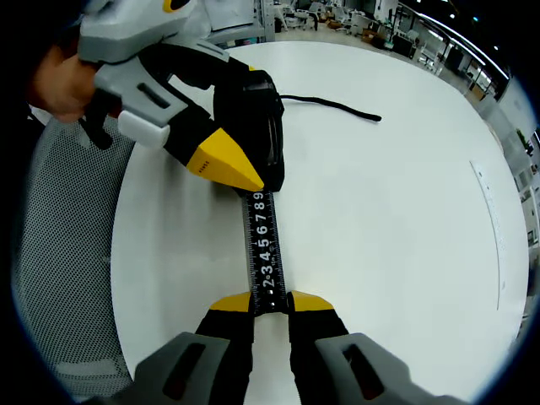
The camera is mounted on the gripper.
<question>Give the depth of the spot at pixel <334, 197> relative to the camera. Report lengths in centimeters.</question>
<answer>15.2cm</answer>
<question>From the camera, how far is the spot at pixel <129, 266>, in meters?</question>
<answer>0.135m</answer>
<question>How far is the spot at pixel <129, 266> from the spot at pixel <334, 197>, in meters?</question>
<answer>0.217m</answer>
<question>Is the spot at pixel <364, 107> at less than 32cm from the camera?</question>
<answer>yes</answer>
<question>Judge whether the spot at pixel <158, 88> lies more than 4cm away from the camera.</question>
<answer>yes</answer>
